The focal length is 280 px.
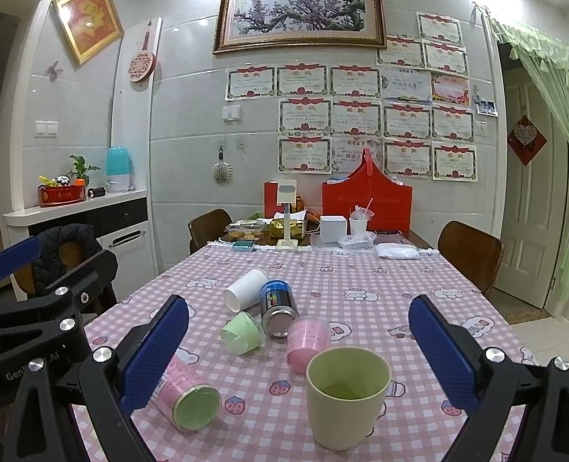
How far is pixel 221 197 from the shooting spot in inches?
59.59

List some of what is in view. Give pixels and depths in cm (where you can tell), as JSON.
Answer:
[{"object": "red bag", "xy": [365, 201]}, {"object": "white box", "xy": [334, 228], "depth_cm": 101.8}, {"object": "pink cup", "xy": [308, 344], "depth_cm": 35.2}, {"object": "white paper cup", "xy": [245, 290], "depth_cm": 53.1}, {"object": "table", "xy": [388, 285], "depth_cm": 63.9}, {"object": "small green cup", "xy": [242, 332], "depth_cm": 38.9}]

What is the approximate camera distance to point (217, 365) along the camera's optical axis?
0.37 metres

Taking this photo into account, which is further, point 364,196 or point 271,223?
point 364,196

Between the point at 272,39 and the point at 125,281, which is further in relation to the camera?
the point at 125,281

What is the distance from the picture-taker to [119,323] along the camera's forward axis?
450 mm

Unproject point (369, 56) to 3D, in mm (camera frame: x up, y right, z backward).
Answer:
(914, 439, -1196)

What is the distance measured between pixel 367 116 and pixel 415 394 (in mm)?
1295

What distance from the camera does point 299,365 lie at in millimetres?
351

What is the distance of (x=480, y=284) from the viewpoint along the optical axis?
70.2cm

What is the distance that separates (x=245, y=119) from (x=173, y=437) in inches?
56.37

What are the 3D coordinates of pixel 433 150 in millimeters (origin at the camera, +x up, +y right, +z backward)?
(415, 775, -1250)

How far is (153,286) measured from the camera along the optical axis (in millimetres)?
621

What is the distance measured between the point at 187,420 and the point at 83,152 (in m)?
1.68

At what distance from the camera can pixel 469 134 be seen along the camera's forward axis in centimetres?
118.6

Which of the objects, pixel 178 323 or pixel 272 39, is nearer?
pixel 178 323

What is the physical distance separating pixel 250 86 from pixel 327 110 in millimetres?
445

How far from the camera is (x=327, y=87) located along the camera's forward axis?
1.28 meters
